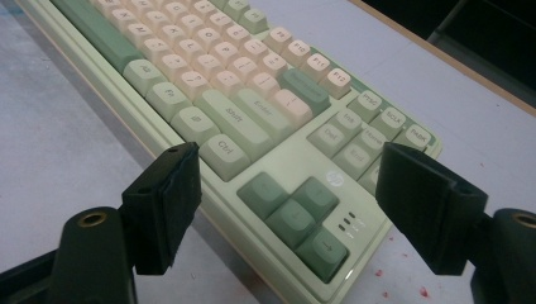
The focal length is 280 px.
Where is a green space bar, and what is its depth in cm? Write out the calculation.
Location: (90, 22)
Opposite edges: (87, 39), (107, 19)
Size in pixels = sqrt((107 - 87)^2 + (39 - 19)^2) = 28 px
True size: about 1.8 cm
Distance from the camera = focal length * true size / size in pixels = 280 * 1.8 / 28 = 18.0 cm
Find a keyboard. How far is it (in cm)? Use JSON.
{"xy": [204, 74], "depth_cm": 17.3}
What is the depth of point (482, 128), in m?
0.28
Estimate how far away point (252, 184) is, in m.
0.13
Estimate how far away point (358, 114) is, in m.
0.19
